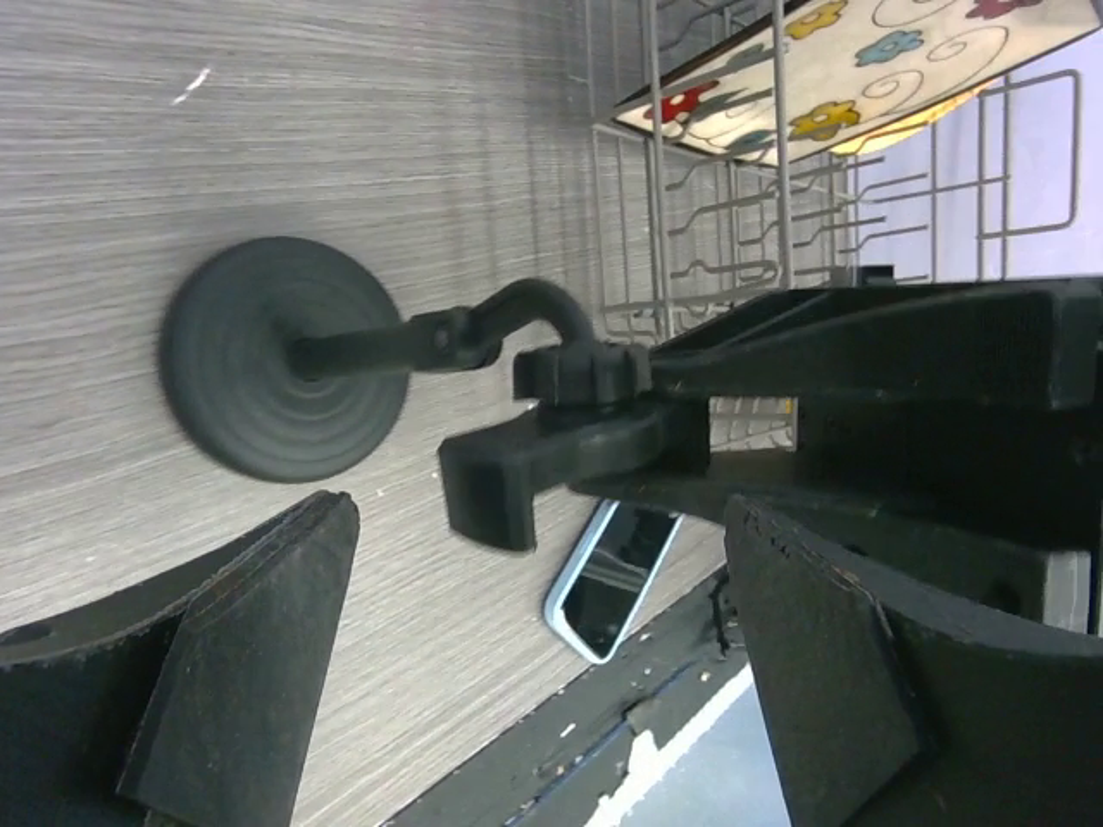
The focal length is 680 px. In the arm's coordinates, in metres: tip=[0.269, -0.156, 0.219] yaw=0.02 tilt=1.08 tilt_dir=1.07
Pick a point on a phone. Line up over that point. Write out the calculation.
Phone: at (598, 590)
Where the gripper would land: (234, 458)
Gap right in the picture ≈ 0.239 m
Gap up in the picture ≈ -0.100 m
Picture right, in the arm's axes = (cos(yaw), sin(yaw)) = (cos(0.02), sin(0.02)) = (1.000, 0.020)
Picture up, in the arm's axes = (-sin(yaw), cos(yaw)) = (-0.020, 1.000)
Move = gap right × picture right + gap up × picture up = 0.239 × (1.000, 0.020) + (-0.100) × (-0.020, 1.000) = (0.241, -0.095) m
Target = tip + move = (0.269, -0.156) + (0.241, -0.095) = (0.510, -0.251) m
Distance to move = √(0.241² + (-0.095)²) = 0.259 m
Lined up before the move (within 0.02 m)? 0.259 ≥ 0.02, so no
